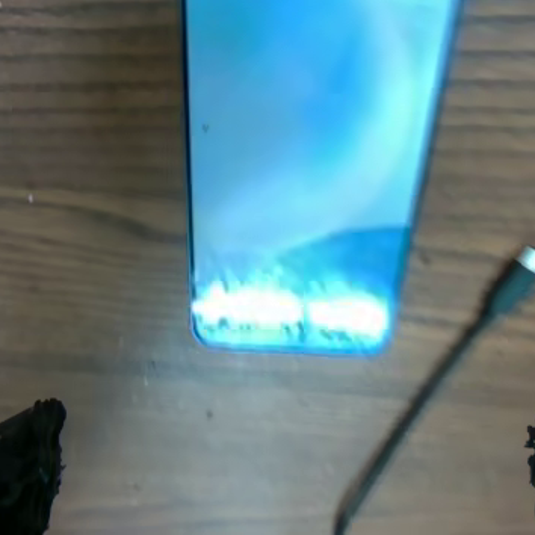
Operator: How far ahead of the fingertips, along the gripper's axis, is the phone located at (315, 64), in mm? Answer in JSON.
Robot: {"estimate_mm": 78}
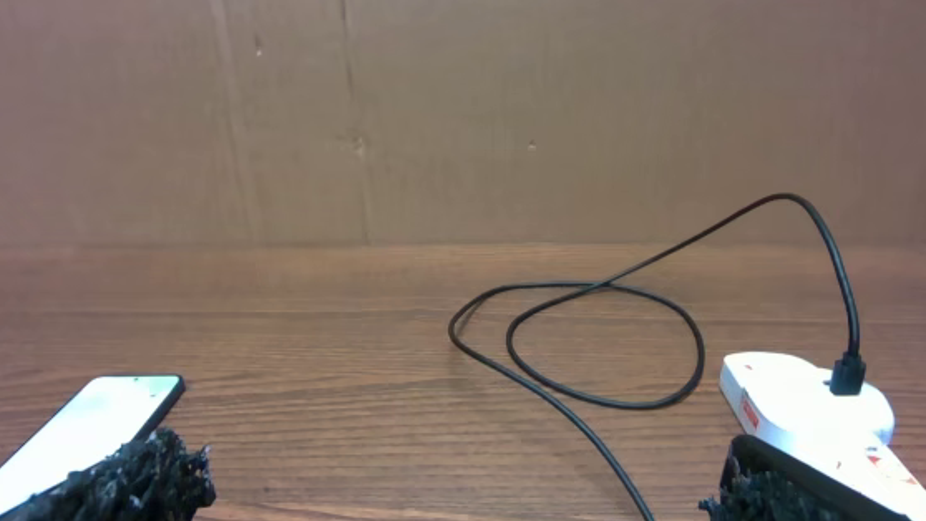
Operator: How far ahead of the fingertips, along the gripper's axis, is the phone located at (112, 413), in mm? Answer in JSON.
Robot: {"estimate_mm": 225}
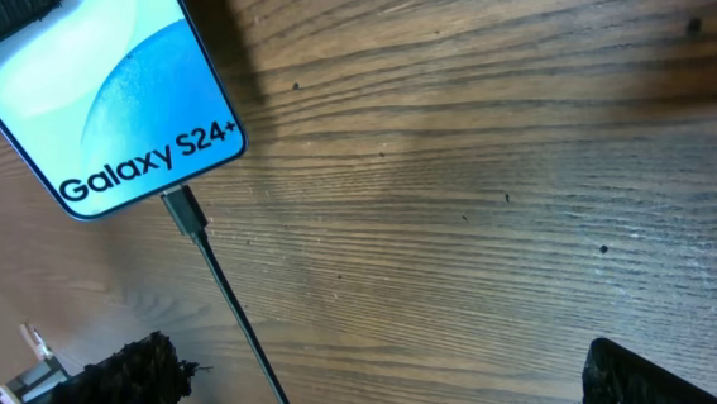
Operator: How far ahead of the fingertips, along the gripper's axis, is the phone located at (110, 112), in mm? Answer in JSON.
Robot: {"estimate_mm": 84}
